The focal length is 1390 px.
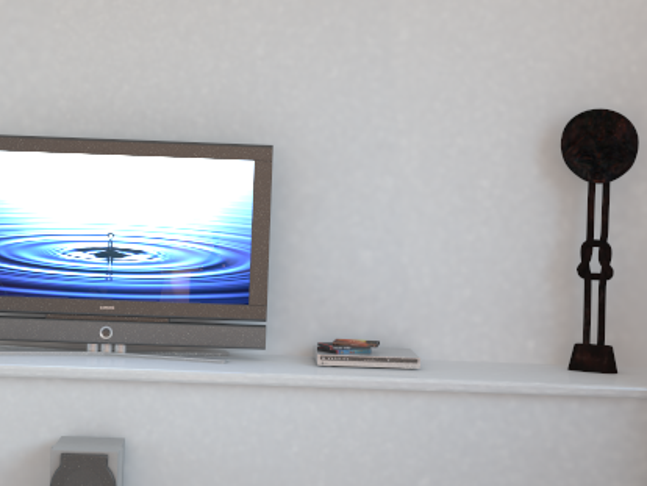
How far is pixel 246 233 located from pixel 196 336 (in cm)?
49

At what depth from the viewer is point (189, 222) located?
19.3ft

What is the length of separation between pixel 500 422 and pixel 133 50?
2251 mm

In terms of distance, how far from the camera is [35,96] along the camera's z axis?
606 centimetres

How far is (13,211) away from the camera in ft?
19.1

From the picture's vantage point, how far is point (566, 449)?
5647 millimetres

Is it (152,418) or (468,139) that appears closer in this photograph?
(152,418)

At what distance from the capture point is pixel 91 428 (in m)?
5.53

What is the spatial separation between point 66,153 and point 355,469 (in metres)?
1.78

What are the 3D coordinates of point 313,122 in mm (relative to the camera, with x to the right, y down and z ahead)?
(-46, -535, 6137)

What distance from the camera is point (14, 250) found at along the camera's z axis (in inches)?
230

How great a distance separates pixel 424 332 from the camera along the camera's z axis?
6.20 meters

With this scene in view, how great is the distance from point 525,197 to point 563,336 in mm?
641

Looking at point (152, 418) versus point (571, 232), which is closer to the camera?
point (152, 418)

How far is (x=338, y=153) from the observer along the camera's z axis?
6.15m

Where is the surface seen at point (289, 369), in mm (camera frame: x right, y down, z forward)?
(-138, 513, 5674)

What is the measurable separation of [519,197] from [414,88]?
675mm

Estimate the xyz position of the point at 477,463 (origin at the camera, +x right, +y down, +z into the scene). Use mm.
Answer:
(614, 879, 5629)

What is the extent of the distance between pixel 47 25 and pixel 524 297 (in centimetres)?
244

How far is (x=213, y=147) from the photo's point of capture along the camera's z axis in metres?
5.87
